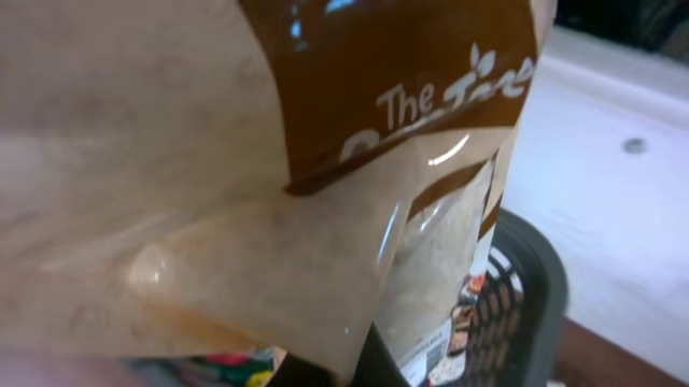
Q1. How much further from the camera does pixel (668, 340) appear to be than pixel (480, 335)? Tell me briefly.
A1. Pixel (668, 340) is farther from the camera than pixel (480, 335) by 9.4 centimetres.

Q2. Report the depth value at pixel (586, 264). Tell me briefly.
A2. Along the camera's viewing axis, pixel (586, 264) is 47.1 centimetres out.

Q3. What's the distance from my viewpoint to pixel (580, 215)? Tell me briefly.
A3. From the lens, pixel (580, 215) is about 42.5 centimetres away.

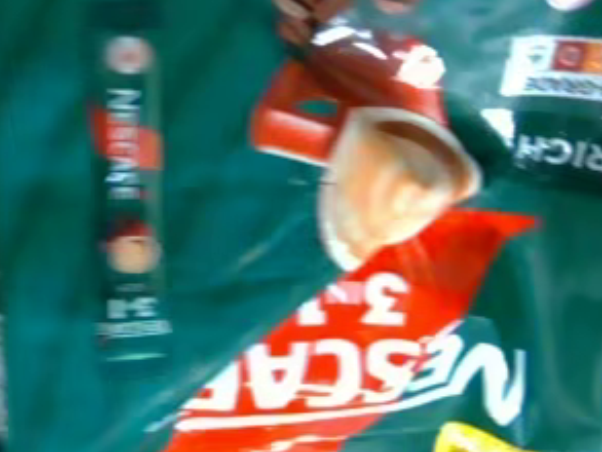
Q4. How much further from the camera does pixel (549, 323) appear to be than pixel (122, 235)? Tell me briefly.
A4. Pixel (549, 323) is farther from the camera than pixel (122, 235) by 6.3 centimetres.

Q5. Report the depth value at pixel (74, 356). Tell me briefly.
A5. Along the camera's viewing axis, pixel (74, 356) is 14.1 centimetres out.

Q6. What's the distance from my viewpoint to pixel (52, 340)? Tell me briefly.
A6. From the lens, pixel (52, 340) is about 13.8 centimetres away.

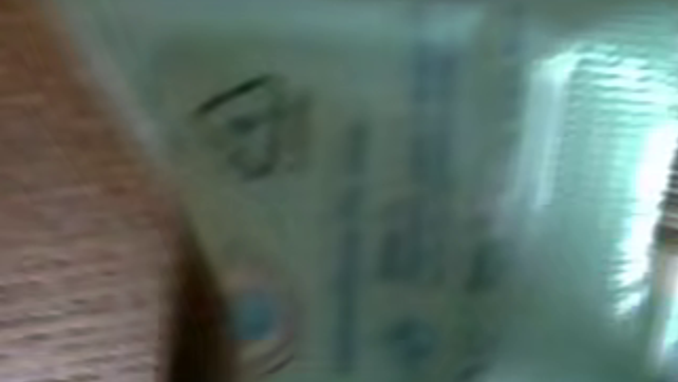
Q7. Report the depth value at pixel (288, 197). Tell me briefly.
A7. Along the camera's viewing axis, pixel (288, 197) is 7.7 centimetres out.

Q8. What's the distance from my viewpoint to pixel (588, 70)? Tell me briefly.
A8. From the lens, pixel (588, 70) is about 6.8 centimetres away.

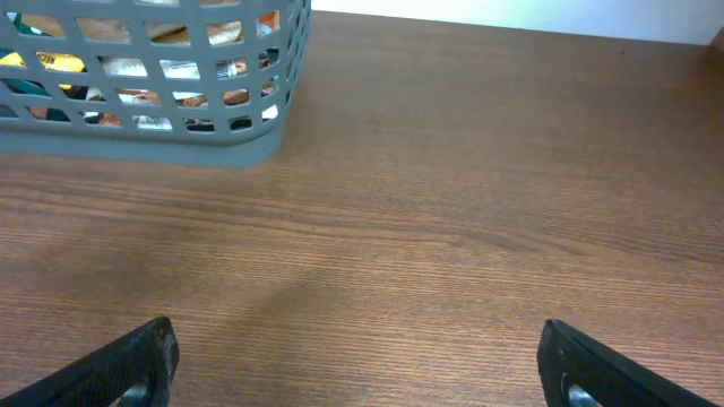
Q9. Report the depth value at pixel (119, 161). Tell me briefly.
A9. Along the camera's viewing axis, pixel (119, 161) is 30.8 centimetres out.

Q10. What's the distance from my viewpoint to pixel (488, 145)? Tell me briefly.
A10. From the lens, pixel (488, 145) is about 36.0 centimetres away.

